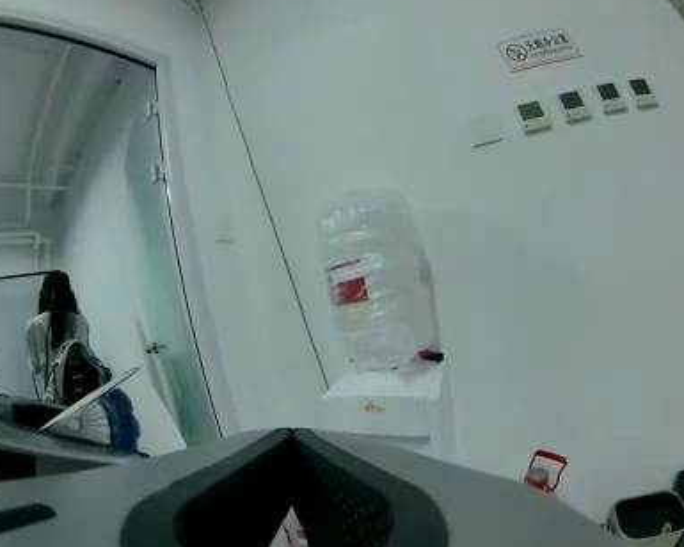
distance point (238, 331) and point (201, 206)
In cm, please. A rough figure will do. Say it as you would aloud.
Fifty-five centimetres.

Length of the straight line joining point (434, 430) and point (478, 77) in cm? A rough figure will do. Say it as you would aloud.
One hundred two centimetres.

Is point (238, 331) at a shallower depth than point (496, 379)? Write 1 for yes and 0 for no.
0

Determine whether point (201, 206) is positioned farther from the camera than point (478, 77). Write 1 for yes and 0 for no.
1

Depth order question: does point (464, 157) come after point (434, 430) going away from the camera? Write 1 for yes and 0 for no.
1

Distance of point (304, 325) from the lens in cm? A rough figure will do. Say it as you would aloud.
One hundred two centimetres.

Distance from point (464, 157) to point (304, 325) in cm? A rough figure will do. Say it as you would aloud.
Eighty centimetres.

